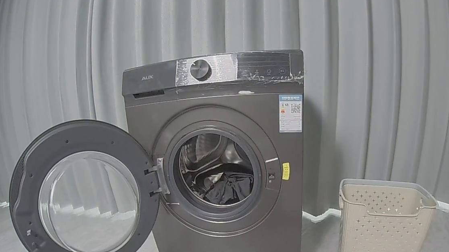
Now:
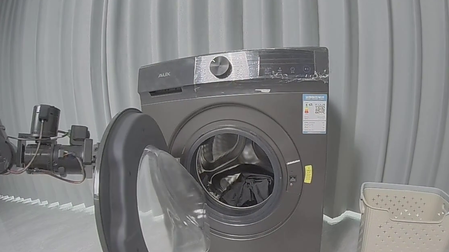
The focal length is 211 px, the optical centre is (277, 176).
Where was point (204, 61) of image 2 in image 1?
[185, 64]
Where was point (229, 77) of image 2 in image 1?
[209, 80]
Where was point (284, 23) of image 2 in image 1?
[266, 26]
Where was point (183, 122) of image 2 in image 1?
[165, 123]
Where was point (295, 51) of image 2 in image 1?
[272, 53]
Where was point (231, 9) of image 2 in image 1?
[214, 12]
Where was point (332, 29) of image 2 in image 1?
[312, 31]
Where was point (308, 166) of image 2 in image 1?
[285, 163]
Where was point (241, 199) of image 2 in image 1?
[224, 197]
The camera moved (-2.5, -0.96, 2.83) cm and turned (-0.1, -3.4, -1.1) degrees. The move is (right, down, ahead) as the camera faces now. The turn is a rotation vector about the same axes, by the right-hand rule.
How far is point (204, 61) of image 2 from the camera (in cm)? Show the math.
In image 1: (185, 64)
Lens distortion: too large to triangulate
Depth by eye: about 53.3 cm
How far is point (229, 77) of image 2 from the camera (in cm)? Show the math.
In image 1: (209, 80)
Lens distortion: too large to triangulate
Depth by eye: about 53.4 cm
